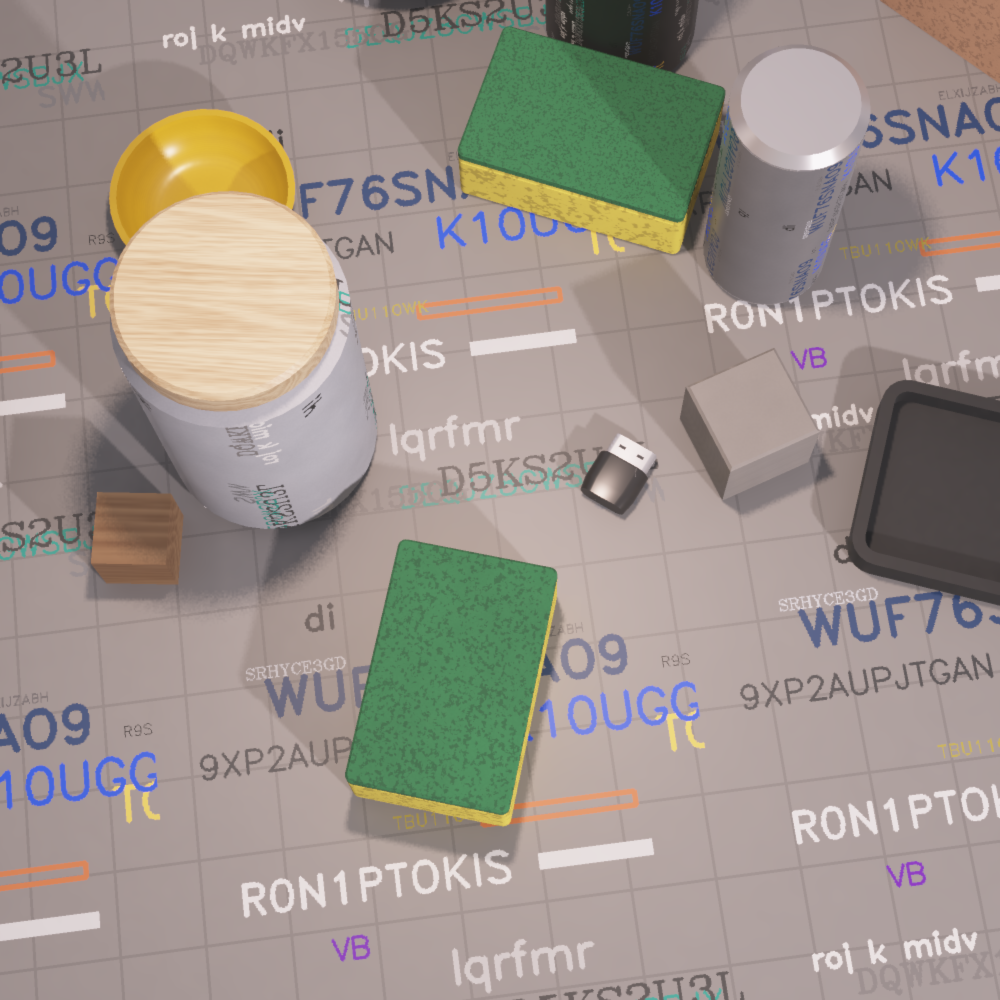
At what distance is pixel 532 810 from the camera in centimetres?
80.6

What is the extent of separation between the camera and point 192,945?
0.792 m

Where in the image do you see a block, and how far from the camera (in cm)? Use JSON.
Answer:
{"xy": [748, 423], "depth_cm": 81.1}

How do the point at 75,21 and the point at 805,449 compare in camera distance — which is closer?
the point at 805,449

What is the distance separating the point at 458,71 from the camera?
90.8 centimetres

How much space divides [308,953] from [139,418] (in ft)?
0.781

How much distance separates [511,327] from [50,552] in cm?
21.8

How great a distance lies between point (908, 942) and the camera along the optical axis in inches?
30.99

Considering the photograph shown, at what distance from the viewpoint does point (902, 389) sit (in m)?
0.842

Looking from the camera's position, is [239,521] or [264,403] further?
[239,521]

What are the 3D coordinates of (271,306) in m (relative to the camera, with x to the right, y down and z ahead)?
(-0.081, -0.069, 0.711)

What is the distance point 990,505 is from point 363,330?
0.907ft

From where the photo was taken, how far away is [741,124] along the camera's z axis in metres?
0.750

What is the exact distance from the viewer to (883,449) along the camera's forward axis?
0.835 meters

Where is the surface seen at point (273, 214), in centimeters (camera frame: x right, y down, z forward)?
(-8.1, -10.3, 72.2)

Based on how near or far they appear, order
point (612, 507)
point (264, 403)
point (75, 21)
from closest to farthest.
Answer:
point (264, 403), point (612, 507), point (75, 21)

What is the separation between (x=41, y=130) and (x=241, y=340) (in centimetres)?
25.2

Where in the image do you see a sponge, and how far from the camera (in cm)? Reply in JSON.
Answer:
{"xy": [453, 682], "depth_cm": 78.6}

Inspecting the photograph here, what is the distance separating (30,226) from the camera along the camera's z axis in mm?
889
